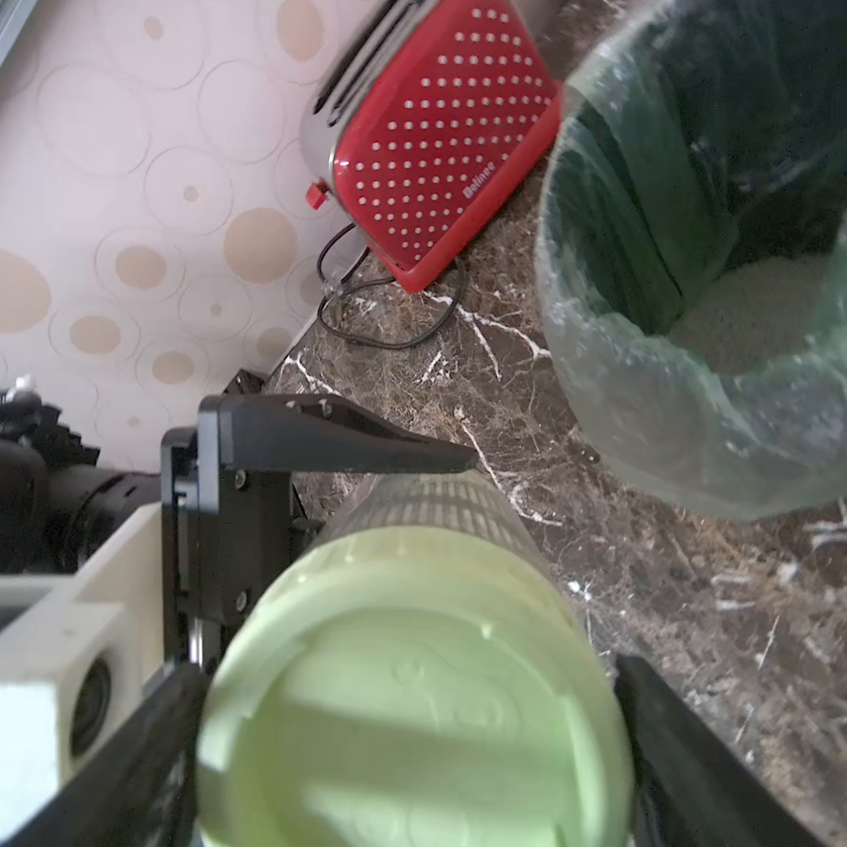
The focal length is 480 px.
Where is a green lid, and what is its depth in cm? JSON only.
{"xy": [410, 716], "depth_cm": 8.3}
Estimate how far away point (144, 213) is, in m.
0.594
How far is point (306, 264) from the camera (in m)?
0.738
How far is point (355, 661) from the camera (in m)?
0.082
